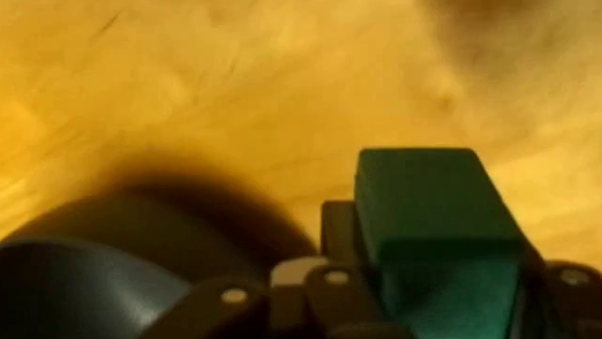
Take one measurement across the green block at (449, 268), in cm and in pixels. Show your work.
Physical span: about 2.8 cm
Edges: (376, 268), (520, 268)
Span in pixels = 520 - 376 = 144 px
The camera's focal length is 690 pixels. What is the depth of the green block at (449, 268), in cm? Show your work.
Distance = focal length * physical span / span in pixels = 690 * 2.8 / 144 = 13.4 cm
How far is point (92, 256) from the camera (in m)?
0.384
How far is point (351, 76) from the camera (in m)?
0.275
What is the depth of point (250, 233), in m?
0.353
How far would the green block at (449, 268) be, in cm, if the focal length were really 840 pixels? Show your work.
Distance = focal length * physical span / span in pixels = 840 * 2.8 / 144 = 16.3 cm
